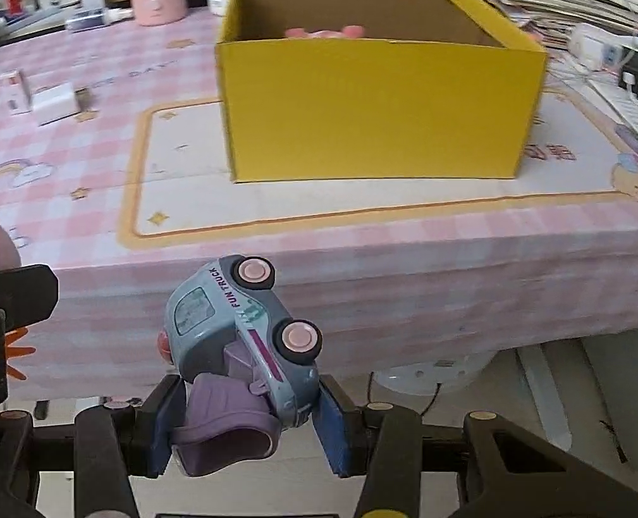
Kindly provide the distance between pixel [67, 171] and pixel [171, 86]. Report lengths in centimeters. 17
Measure how far pixel [403, 267] and pixel [462, 53] are from each other. Report lengths in centimeters. 16
From the camera, how far is pixel [67, 171] (centimeters)? 38
Could you estimate how far pixel [171, 86] is from the camera (centimeters)? 49
Which is farther from the spot the photo was taken from, pixel [40, 16] or pixel [462, 53]? pixel [40, 16]
Say which is more distant from the camera: pixel [434, 404] or pixel [238, 172]. pixel [434, 404]
Can you measure pixel [40, 16] to pixel [434, 404] (centimeters)? 122
What's the depth to pixel [403, 267] (centimeters)? 35
